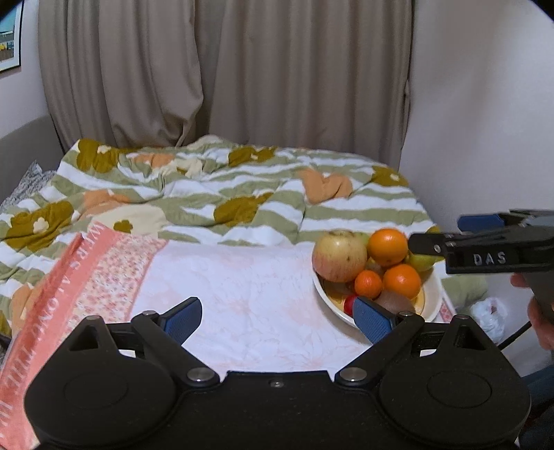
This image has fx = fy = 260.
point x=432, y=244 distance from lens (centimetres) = 17.3
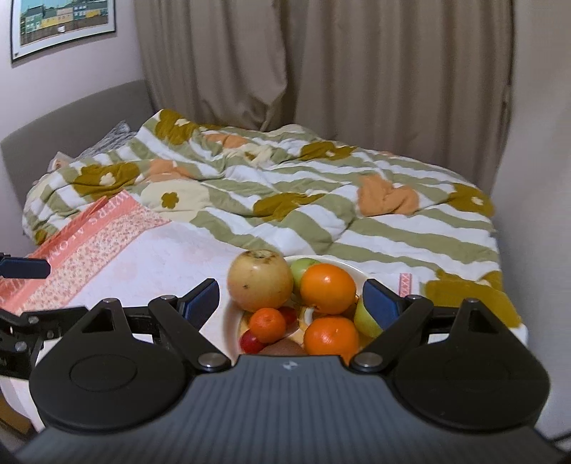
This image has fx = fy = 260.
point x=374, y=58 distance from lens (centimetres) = 105.7
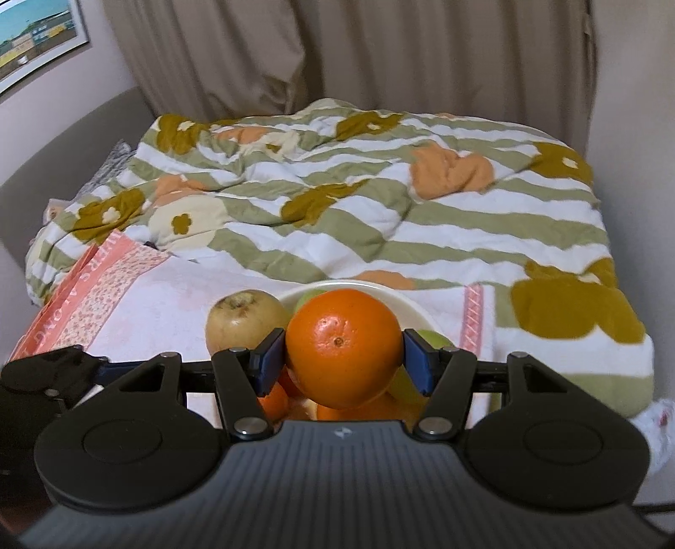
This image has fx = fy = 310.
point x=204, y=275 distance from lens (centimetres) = 40.5
